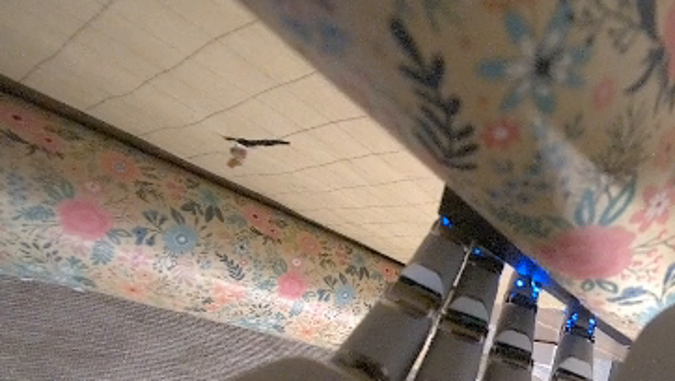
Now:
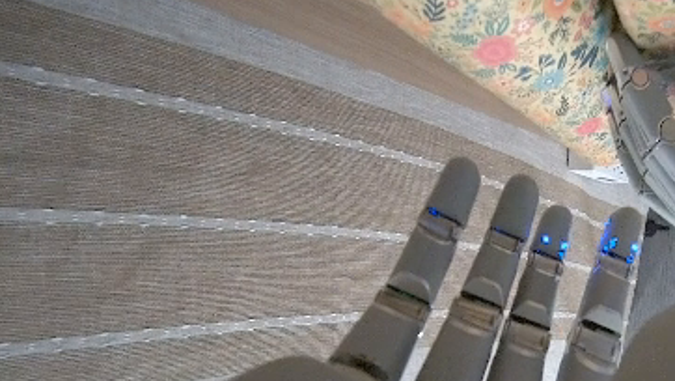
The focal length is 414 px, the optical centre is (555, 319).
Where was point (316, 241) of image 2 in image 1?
out of view
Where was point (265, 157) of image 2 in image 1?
[200, 348]
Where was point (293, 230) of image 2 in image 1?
out of view
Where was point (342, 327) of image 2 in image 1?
out of view
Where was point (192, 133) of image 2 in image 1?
[126, 321]
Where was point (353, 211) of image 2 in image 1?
out of view
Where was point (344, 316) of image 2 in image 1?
out of view
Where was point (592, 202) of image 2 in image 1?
out of view
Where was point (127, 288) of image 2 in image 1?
out of view
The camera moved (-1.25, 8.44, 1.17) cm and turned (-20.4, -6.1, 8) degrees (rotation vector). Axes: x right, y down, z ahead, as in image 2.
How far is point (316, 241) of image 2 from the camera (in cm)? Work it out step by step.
Same point in image 1: out of view, so can't triangulate
Depth by eye: about 53.6 cm
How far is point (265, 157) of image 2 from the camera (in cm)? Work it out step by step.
Same point in image 1: (200, 348)
Lens distortion: small, but non-square pixels can throw off triangulation
Depth by eye: about 48.2 cm
